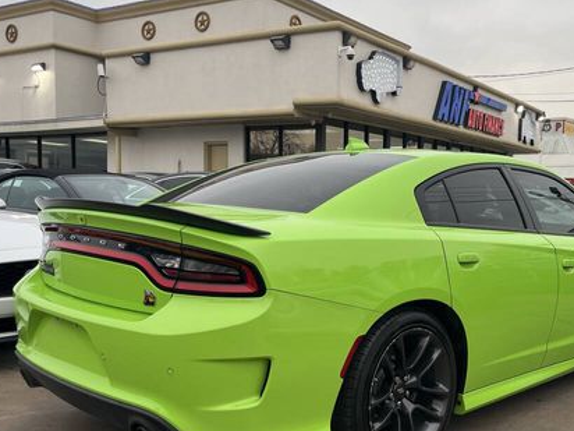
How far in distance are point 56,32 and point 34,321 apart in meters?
24.0

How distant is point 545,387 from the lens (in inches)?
163

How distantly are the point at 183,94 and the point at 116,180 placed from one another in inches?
397

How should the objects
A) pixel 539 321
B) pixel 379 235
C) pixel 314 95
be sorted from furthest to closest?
pixel 314 95
pixel 539 321
pixel 379 235

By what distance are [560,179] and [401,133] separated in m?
15.6

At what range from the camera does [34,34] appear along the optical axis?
25238 millimetres

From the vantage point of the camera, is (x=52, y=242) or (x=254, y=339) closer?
(x=254, y=339)

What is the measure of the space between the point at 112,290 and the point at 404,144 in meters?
18.3

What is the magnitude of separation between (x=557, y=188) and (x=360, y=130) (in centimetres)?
1398

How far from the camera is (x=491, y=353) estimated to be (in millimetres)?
3206

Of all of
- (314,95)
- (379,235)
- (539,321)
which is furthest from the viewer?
(314,95)

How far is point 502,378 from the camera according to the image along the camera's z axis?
131 inches

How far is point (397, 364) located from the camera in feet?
9.41

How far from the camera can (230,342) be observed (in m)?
2.33

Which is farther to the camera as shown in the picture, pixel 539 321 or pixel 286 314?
pixel 539 321

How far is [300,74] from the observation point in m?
15.2

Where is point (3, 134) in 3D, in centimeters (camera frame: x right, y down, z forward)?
(-937, -266, 2294)

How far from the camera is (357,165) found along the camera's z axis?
3.33 metres

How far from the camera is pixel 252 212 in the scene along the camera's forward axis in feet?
9.56

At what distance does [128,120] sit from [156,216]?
1621 cm

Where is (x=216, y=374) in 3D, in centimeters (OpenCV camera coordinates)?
(-25, 56, 234)

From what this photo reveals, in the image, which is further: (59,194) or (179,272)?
(59,194)

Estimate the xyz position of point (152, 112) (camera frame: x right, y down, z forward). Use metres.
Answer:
(-3.48, -2.68, 17.76)
